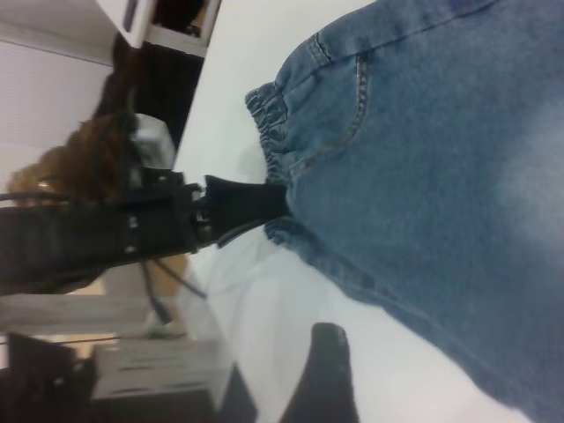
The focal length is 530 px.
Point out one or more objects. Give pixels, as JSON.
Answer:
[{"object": "waistband", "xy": [275, 145]}]

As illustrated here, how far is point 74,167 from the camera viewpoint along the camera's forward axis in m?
1.85

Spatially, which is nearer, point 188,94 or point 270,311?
point 270,311

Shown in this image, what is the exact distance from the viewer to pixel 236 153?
22.40 inches

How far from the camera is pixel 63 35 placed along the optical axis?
9.630ft

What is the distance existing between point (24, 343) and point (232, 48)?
2.796 ft

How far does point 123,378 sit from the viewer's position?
118.8cm

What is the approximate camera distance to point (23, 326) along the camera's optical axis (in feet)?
4.63

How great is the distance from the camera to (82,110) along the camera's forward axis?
9.555 feet

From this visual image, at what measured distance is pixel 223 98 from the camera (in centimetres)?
61.2

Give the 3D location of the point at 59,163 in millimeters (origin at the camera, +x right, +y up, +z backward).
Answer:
(-749, 183, -1858)

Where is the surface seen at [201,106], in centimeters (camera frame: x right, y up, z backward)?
(-9.4, 13.7, -66.5)

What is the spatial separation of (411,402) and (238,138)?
0.33 m

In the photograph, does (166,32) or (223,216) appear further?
(166,32)

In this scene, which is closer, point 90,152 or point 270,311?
point 270,311

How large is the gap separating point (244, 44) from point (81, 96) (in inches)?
101.91

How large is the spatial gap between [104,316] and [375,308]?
1.29 metres

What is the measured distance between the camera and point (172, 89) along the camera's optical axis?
184.8cm
